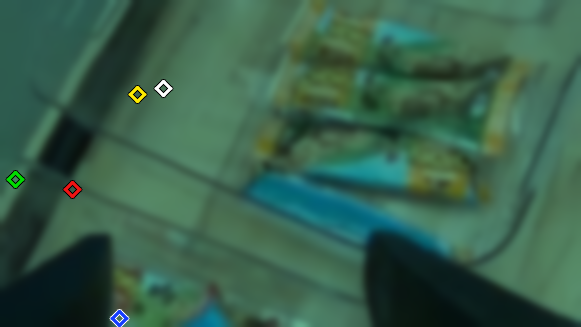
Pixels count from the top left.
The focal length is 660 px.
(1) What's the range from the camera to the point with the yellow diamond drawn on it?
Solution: 17.5 inches
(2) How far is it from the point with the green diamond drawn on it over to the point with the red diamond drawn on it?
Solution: 1.5 inches
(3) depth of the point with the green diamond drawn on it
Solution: 15.7 inches
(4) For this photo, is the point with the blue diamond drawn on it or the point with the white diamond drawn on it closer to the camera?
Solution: The point with the blue diamond drawn on it
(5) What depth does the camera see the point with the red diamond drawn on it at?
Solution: 16.7 inches
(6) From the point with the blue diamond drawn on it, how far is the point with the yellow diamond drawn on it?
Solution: 6.2 inches
